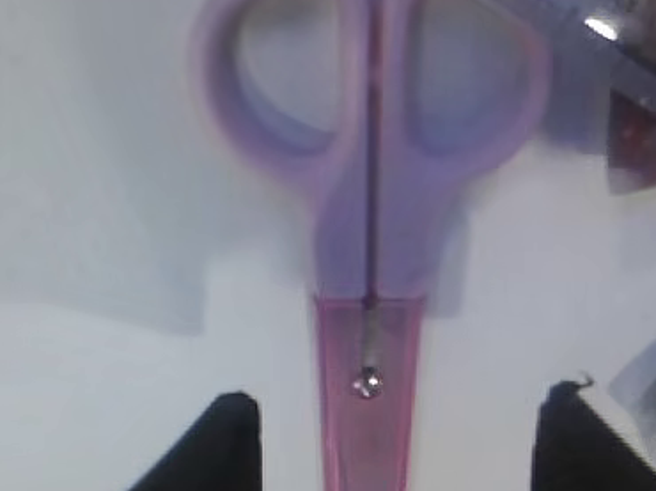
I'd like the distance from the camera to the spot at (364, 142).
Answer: 13.3 cm from the camera.
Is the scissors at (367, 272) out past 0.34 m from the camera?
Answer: no
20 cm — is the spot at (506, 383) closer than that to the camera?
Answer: yes
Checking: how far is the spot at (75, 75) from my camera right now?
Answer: About 13.0 cm.
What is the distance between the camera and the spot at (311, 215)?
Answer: Roughly 13.9 cm.
